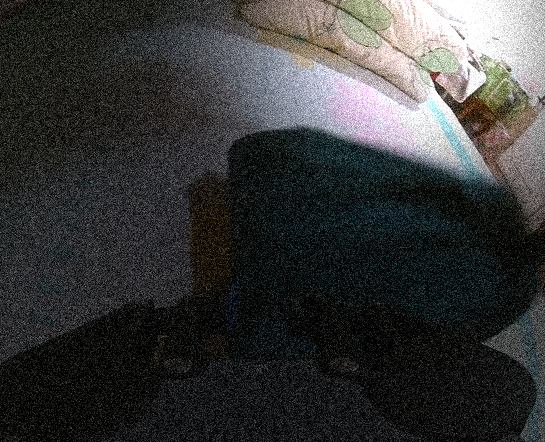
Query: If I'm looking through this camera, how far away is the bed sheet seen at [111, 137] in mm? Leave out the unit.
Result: 236
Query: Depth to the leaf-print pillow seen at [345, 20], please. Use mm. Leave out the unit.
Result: 537
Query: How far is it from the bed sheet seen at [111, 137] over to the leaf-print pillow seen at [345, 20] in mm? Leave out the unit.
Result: 603
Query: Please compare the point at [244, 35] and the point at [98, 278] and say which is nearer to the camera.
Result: point at [98, 278]
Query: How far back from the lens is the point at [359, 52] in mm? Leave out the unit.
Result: 589
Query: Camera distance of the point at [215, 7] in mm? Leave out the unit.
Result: 549
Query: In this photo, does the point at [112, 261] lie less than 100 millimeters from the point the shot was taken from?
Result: no
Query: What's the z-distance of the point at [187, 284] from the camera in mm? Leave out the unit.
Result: 194
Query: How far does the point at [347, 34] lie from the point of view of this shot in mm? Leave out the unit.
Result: 558
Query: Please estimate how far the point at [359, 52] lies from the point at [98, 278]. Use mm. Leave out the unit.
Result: 711
